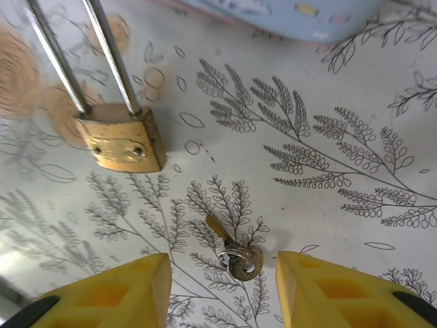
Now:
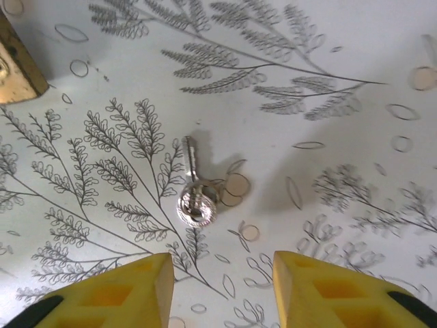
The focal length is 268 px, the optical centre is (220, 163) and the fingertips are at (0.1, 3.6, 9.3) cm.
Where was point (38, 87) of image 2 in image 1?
[161, 163]
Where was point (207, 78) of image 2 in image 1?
[298, 175]
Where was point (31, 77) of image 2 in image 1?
[159, 157]
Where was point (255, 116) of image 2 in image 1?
[334, 212]
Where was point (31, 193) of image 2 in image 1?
[134, 232]
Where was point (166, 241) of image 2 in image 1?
[234, 294]
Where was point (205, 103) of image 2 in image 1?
[292, 193]
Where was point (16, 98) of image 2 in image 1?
[145, 170]
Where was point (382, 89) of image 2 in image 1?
out of view
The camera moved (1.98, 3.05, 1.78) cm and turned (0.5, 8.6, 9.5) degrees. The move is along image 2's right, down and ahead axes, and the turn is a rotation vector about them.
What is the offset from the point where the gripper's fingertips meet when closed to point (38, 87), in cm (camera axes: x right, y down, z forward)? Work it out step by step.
Same point in image 1: (161, 163)
Lens distortion: small
Without the rotation = (161, 163) rotated by (-0.5, -8.6, -9.5) degrees = (118, 179)
Parallax in y = 179 - 87 = 92 px
Pixels from centre = 179 - 163 = 16 px
Depth = (focal length * move down - pixels from centre * move ahead) / parallax = (268 * 3.05 - 16 * 1.78) / 92 = (817.4 - 28.48) / 92 = 788.92 / 92 = 8.6 cm
Right of the camera = (x - centre x) * depth / focal length = (38 - 220) * 8.6 / 268 = -5.8 cm
Down from the camera = (y - centre y) * depth / focal length = (87 - 163) * 8.6 / 268 = -2.4 cm
From the fingertips = (right, down, depth) - fingertips = (-5.8, -2.4, 8.6) - (0.1, 3.6, 9.3) = (-5.9, -6.0, -0.7) cm
Would the fingertips close on that exact spot? no
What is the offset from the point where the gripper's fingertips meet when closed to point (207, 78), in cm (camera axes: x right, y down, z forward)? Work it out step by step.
Same point in image 1: (298, 175)
Lens distortion: small
Without the rotation = (298, 175) rotated by (-0.5, -8.6, -9.5) degrees = (257, 168)
Parallax in y = 168 - 78 = 90 px
Pixels from centre = 168 - 163 = 5 px
Depth = (focal length * move down - pixels from centre * move ahead) / parallax = (268 * 3.05 - 5 * 1.78) / 90 = (817.4 - 8.9) / 90 = 808.5 / 90 = 9.0 cm
Right of the camera = (x - centre x) * depth / focal length = (207 - 220) * 9.0 / 268 = -0.4 cm
Down from the camera = (y - centre y) * depth / focal length = (78 - 163) * 9.0 / 268 = -2.9 cm
From the fingertips = (right, down, depth) - fingertips = (-0.4, -2.9, 9.0) - (0.1, 3.6, 9.3) = (-0.5, -6.5, -0.3) cm
Would the fingertips close on that exact spot? no
